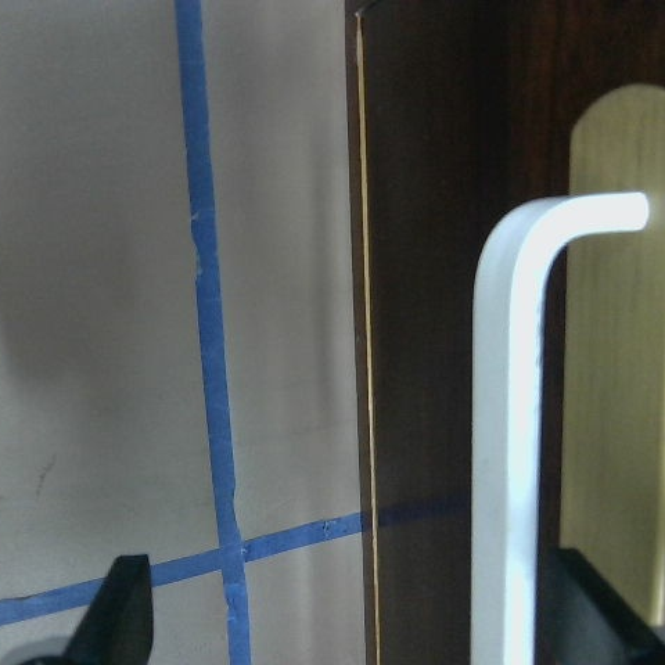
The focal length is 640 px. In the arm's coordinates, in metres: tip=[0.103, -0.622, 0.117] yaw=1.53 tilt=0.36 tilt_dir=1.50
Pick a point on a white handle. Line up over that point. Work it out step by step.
White handle: at (503, 445)
Going straight down, the gripper lands at: (223, 439)
Offset right in the picture: about 0.020 m
Offset up in the picture: about 0.038 m
Picture right, in the arm's axes = (cos(yaw), sin(yaw)) = (cos(1.53), sin(1.53)) = (0.041, 0.999)
Picture up, in the arm's axes = (-sin(yaw), cos(yaw)) = (-0.999, 0.041)
Move = offset right * picture right + offset up * picture up = 0.020 * (0.041, 0.999) + 0.038 * (-0.999, 0.041) = (-0.037, 0.022) m
Goal = tip + move = (0.103, -0.622) + (-0.037, 0.022) = (0.066, -0.600) m
Distance to move = sqrt((-0.037)^2 + 0.022^2) = 0.043 m
Already lined up (within 0.02 m)? 0.043 >= 0.02, so no
